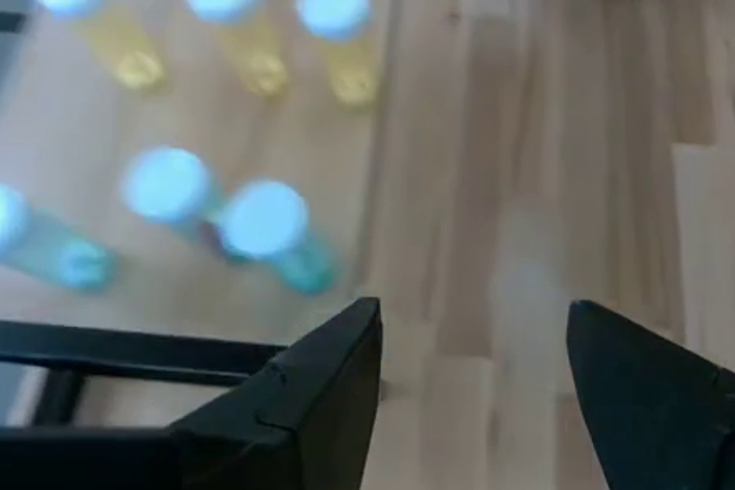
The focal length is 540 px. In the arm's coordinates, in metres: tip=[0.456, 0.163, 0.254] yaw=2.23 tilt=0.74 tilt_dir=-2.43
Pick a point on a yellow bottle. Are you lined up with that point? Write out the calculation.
Yellow bottle: pixel (332, 4)
Where the gripper would land if lowered straight down: (474, 410)
Gap right in the picture: about -0.053 m
Gap up in the picture: about 0.134 m
Picture right, in the arm's axes = (cos(yaw), sin(yaw)) = (cos(2.23), sin(2.23)) = (-0.612, 0.790)
Picture up, in the arm's axes = (-sin(yaw), cos(yaw)) = (-0.790, -0.612)
Move = gap right * picture right + gap up * picture up = -0.053 * (-0.612, 0.790) + 0.134 * (-0.790, -0.612) = (-0.073, -0.124) m
New position = tip + move = (0.456, 0.163) + (-0.073, -0.124) = (0.383, 0.039) m
Length of the move = sqrt((-0.073)^2 + (-0.124)^2) = 0.144 m
Lined up (within 0.02 m)? 0.144 >= 0.02, so no
